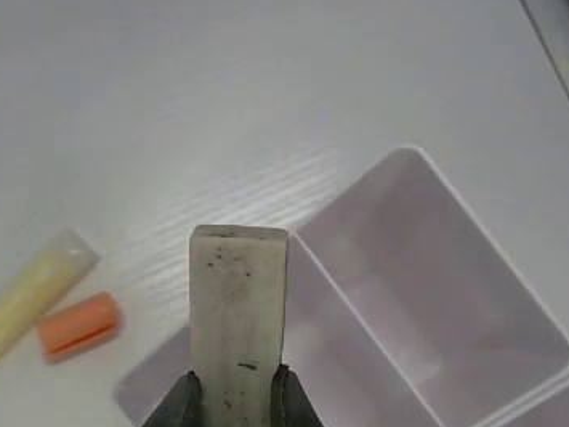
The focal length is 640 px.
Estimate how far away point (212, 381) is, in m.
0.142
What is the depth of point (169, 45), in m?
0.355
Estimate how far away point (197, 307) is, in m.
0.137
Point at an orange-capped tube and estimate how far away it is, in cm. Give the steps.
Position in the image: (87, 325)
Opposite edges: (42, 342), (118, 310)
Size in pixels = √((118 − 42)² + (342 − 310)²) = 82 px
Physical size ≈ 4.2 cm
Depth = focal length × physical size ÷ size in pixels = 640 × 4.2 ÷ 82 = 32.8 cm
